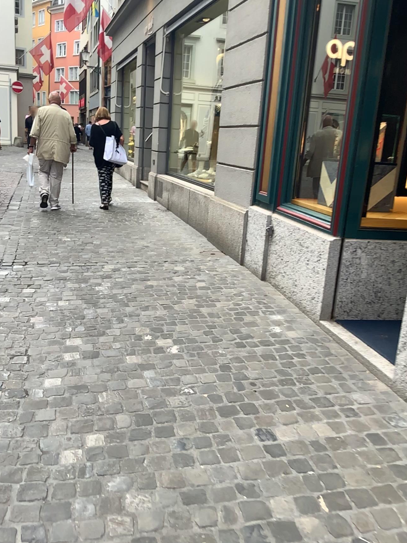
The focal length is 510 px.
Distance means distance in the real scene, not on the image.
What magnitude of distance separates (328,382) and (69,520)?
1568 mm

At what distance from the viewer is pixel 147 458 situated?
2070mm

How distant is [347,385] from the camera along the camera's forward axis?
2.76m

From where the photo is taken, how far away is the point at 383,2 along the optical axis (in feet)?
10.2

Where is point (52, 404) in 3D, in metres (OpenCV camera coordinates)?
(-0.71, 0.63, 2.40)

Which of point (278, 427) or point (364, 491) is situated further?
point (278, 427)

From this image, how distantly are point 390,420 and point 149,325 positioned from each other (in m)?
1.63

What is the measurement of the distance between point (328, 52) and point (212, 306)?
2305 mm

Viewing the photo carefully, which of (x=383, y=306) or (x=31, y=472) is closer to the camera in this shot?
(x=31, y=472)

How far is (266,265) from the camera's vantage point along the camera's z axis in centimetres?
451

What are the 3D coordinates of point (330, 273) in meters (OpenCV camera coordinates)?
(0.88, 0.01, 3.51)

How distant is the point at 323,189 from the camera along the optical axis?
14.3 ft

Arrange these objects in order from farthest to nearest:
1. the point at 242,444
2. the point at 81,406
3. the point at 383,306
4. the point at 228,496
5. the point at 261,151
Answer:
the point at 261,151
the point at 383,306
the point at 81,406
the point at 242,444
the point at 228,496

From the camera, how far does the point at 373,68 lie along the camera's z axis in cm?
315

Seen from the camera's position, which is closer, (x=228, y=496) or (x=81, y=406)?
(x=228, y=496)

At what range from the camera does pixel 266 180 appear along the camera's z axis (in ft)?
14.5

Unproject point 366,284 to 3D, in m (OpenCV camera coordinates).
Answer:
(1.13, 0.09, 3.54)

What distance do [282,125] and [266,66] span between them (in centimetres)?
52

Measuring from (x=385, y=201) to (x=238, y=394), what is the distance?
234 cm

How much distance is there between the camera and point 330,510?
184 centimetres

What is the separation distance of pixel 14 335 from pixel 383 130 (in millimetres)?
3330

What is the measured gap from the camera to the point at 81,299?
384 cm

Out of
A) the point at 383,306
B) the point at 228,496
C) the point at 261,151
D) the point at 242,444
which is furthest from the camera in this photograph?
the point at 261,151
